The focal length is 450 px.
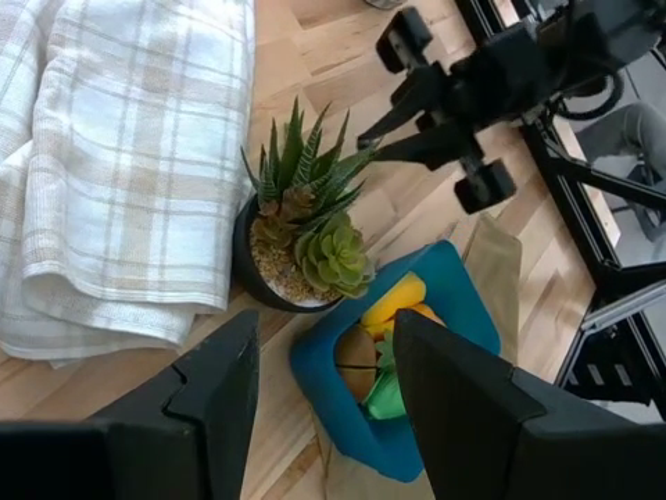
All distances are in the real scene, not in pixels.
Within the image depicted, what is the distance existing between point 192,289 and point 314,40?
311 millimetres

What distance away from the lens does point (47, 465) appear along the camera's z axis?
0.109ft

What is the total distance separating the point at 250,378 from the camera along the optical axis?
0.283 feet

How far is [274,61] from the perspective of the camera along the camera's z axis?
16.79 inches

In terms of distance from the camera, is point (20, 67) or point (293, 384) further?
point (293, 384)

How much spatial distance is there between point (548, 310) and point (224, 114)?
54.2 centimetres

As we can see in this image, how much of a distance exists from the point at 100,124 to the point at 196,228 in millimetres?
94

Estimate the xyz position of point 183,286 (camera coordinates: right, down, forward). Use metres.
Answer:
(-0.098, 0.024, 0.288)

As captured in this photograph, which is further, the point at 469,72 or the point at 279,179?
the point at 469,72

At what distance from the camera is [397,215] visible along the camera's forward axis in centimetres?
49.6

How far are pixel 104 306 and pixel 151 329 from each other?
3.2 centimetres

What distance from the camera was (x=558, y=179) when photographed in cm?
73.2

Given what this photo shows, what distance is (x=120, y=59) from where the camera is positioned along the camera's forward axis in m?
0.303

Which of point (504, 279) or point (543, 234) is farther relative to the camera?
point (543, 234)

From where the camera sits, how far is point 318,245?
318mm

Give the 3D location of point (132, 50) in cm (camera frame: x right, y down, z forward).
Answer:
(-14.3, -14.2, 30.9)

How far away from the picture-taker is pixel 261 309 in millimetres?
362
